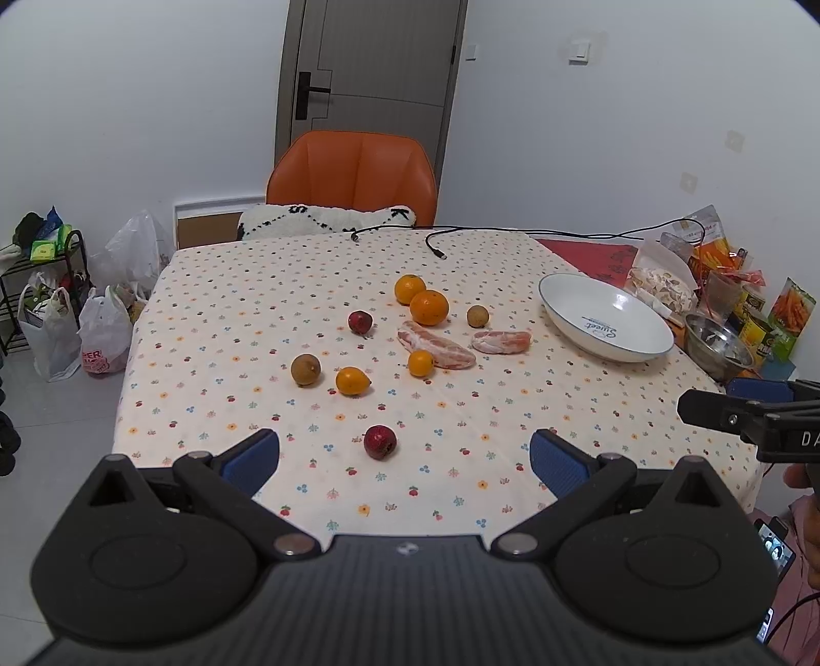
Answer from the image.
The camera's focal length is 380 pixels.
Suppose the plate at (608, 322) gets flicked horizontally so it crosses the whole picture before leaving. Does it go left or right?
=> left
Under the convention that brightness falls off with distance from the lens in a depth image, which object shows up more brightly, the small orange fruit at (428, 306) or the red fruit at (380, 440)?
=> the red fruit
